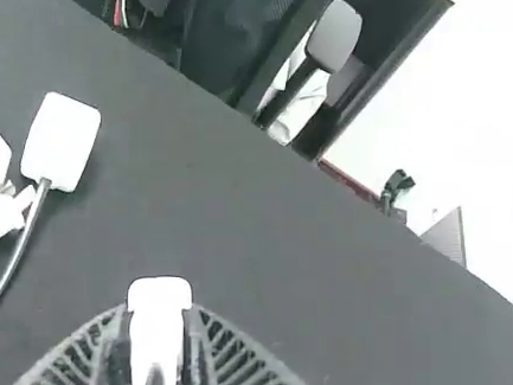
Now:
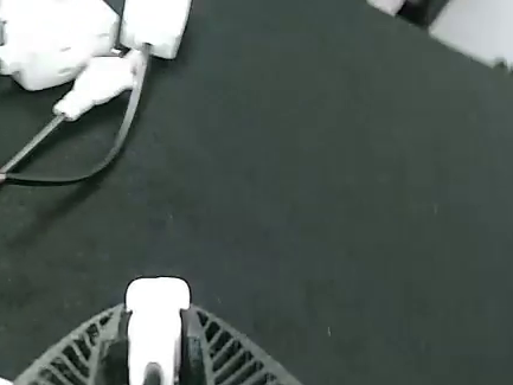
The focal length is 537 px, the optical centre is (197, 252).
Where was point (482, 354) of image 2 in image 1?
out of view
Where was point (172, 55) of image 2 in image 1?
[71, 188]
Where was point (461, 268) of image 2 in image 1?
out of view
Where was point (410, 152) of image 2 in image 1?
[303, 309]
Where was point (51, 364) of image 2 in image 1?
on the gripper
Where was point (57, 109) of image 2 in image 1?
out of view
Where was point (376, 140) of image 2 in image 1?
[271, 295]
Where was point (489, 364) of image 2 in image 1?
out of view
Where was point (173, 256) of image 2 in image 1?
out of view
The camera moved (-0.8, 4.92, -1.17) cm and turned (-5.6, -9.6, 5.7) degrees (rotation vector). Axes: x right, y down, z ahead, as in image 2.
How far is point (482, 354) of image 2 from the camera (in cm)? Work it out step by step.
Match in image 1: out of view, so can't triangulate
Estimated depth ≈ 22.6 cm
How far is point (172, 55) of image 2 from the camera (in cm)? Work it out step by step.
Match in image 1: (71, 188)
Lens distortion: small
Corrected for the turn = (71, 188) rotated by (5.6, 9.6, -5.7) degrees = (154, 145)
Shift in y = 145 - 55 = 90 px
Pixels from centre = 145 - 252 = -107 px
Depth = (focal length · move down - pixels from centre · move ahead) / shift = (537 · 4.92 - (-107) · (-1.17)) / 90 = (2642.04 - 125.19) / 90 = 2516.85 / 90 = 28.0 cm
